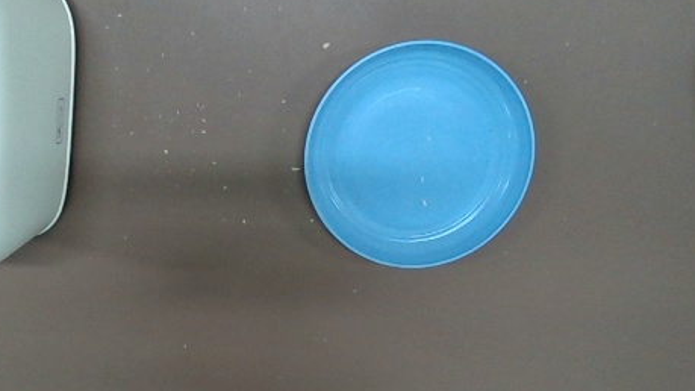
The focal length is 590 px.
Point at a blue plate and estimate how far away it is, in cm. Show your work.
Position in the image: (418, 159)
Endpoints: (305, 154), (533, 154)
Size in the image = 533 − 305 = 228 px
Physical size ≈ 19.9 cm
Distance = focal length × physical size / size in the image = 590 × 19.9 / 228 = 51.5 cm
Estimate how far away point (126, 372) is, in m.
0.587
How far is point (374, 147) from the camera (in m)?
0.520
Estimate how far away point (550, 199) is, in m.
0.536
